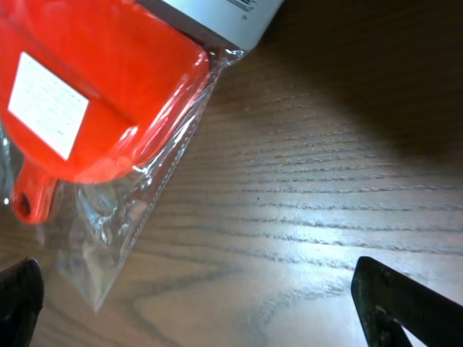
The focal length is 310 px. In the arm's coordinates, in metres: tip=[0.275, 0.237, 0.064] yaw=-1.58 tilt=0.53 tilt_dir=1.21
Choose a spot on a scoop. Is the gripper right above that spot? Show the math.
Scoop: pixel (89, 87)
Going straight down, the gripper lands at: (267, 207)
Error right in the image ~ -0.099 m
Error up in the image ~ 0.060 m
Image right, in the arm's axes = (cos(yaw), sin(yaw)) = (cos(-1.58), sin(-1.58)) = (-0.009, -1.000)
Image up, in the arm's axes = (-sin(yaw), cos(yaw)) = (1.000, -0.009)
Move = error right * image right + error up * image up = -0.099 * (-0.009, -1.000) + 0.060 * (1.000, -0.009) = (0.061, 0.098) m
New position = tip + move = (0.275, 0.237) + (0.061, 0.098) = (0.336, 0.335) m
Length of the move = sqrt(0.061**2 + 0.098**2) = 0.115 m
Lined up (within 0.02 m)? 0.115 >= 0.02, so no
